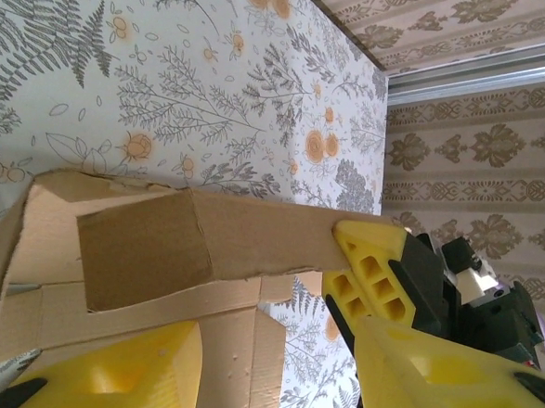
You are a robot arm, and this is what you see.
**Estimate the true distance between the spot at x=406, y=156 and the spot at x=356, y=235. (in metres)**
Approx. 0.509 metres

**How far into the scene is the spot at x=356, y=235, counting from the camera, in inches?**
Approx. 7.4 inches

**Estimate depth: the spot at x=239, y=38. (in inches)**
Approx. 13.3 inches

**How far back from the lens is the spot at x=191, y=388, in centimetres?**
Approx. 8.4 centimetres

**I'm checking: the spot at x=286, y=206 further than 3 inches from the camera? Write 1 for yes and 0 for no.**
1

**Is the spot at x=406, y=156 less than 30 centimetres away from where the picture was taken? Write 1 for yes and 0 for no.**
0

